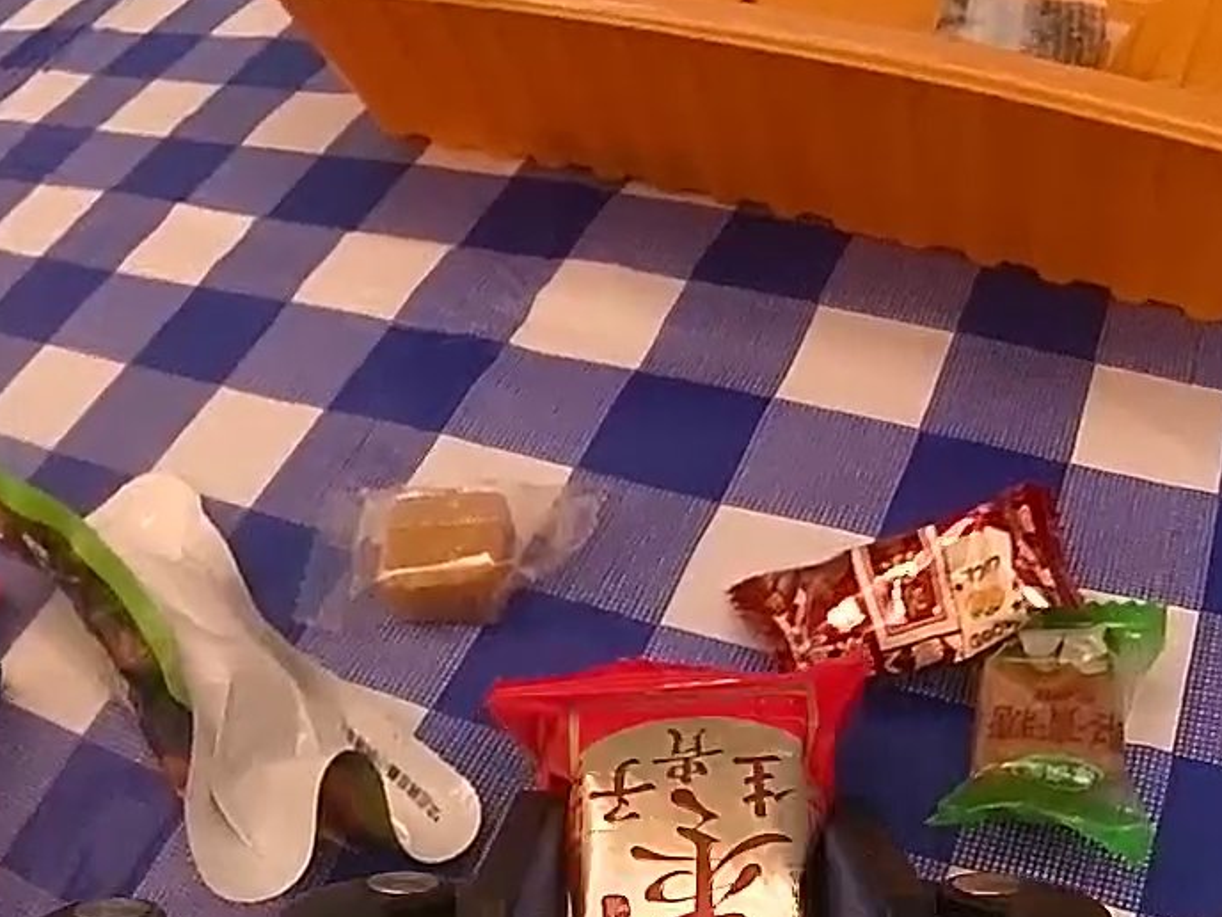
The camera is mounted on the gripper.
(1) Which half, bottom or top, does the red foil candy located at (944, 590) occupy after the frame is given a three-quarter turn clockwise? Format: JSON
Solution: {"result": "top"}
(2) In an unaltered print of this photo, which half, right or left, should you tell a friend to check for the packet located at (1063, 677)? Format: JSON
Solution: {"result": "right"}
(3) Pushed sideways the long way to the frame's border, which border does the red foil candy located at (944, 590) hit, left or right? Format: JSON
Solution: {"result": "left"}
